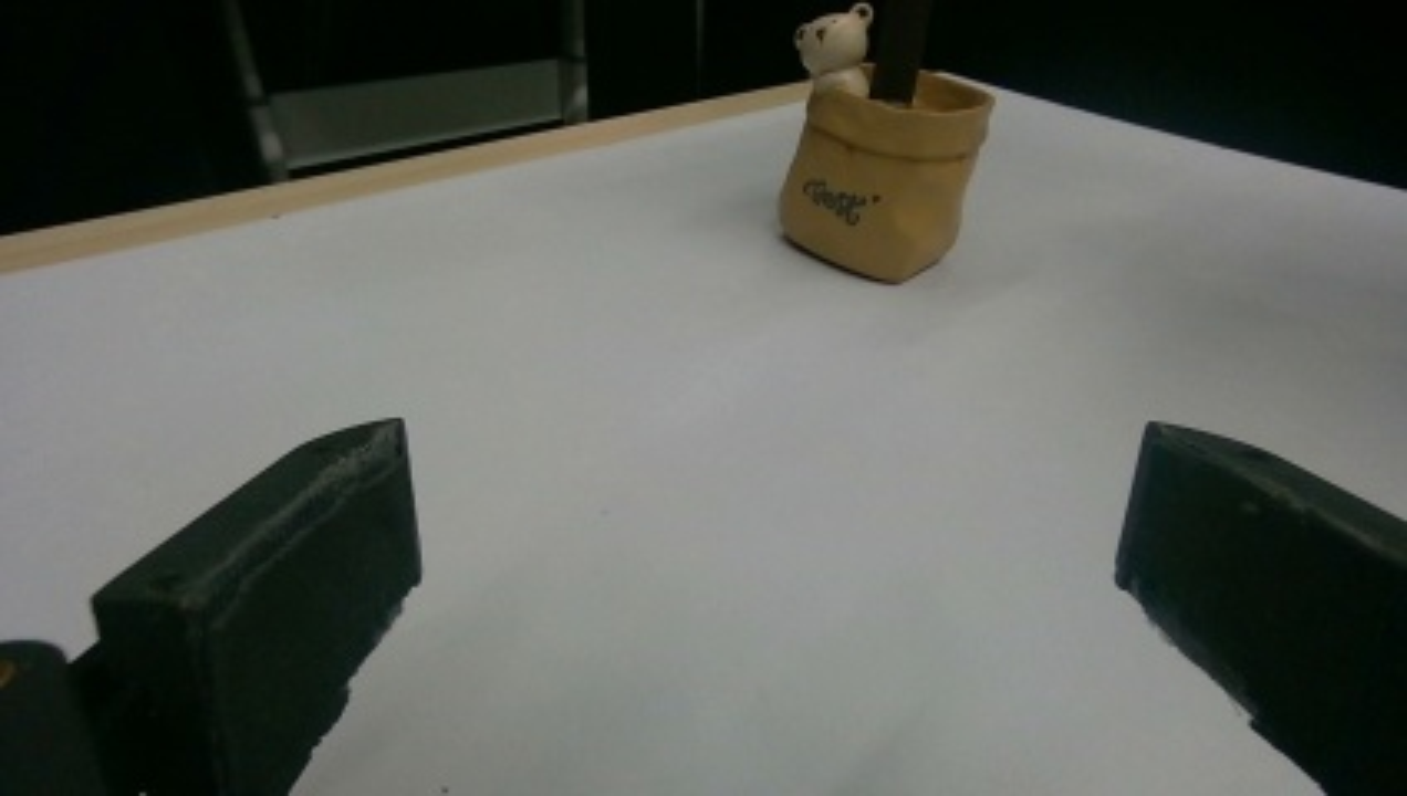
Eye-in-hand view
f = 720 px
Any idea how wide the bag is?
roughly 7.5cm

